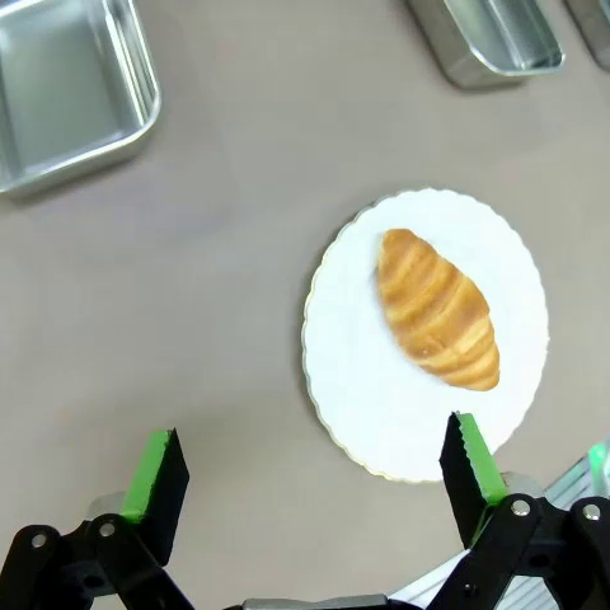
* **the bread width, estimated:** 7.1cm
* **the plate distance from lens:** 31.8cm
